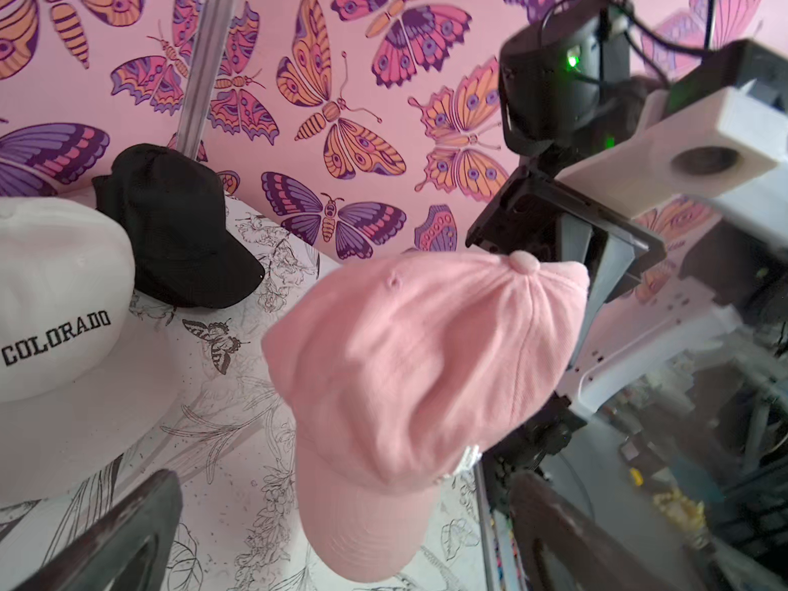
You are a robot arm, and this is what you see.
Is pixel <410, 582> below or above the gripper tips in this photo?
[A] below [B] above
A

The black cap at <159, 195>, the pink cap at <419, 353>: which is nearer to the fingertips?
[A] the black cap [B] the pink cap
B

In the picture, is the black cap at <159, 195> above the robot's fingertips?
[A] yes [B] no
A

